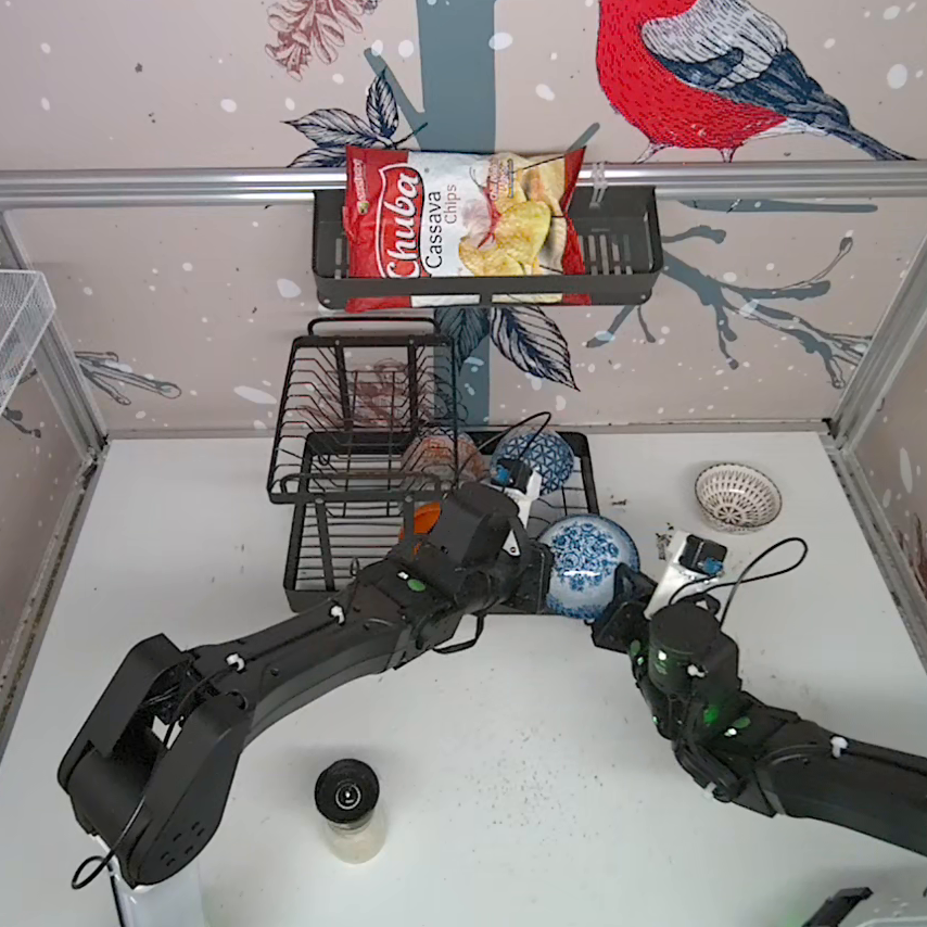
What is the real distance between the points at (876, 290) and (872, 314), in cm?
4.7
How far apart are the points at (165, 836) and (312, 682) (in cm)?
13.6
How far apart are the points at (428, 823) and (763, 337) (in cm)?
83.9
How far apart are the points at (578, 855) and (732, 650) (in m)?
0.34
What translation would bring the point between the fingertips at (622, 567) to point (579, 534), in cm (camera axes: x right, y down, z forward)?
-4.5, -3.5, 1.3
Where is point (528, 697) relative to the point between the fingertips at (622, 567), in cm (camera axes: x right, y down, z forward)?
-9.2, 16.5, 9.1
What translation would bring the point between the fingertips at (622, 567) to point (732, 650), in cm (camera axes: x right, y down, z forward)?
3.4, 4.8, -22.3
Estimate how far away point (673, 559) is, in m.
0.76
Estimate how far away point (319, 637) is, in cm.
56.6
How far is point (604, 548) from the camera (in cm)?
87.4
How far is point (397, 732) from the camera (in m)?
0.92
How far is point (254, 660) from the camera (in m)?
0.52
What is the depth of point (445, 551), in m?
0.68
